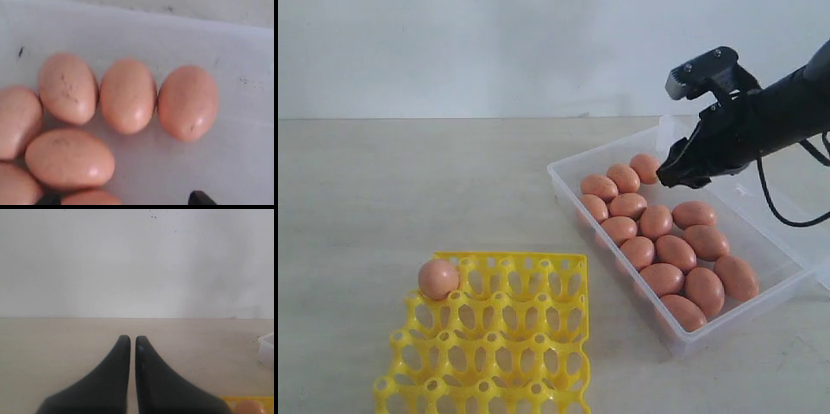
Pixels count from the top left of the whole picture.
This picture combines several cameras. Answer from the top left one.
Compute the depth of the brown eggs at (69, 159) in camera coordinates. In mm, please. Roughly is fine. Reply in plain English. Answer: The camera's distance to the brown eggs at (69, 159) comes out to 196 mm.
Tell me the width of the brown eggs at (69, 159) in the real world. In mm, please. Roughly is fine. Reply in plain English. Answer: Edge to edge, the brown eggs at (69, 159) span 40 mm.
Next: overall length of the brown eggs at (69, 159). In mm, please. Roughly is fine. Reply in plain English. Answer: At its longest, the brown eggs at (69, 159) measure roughly 56 mm.
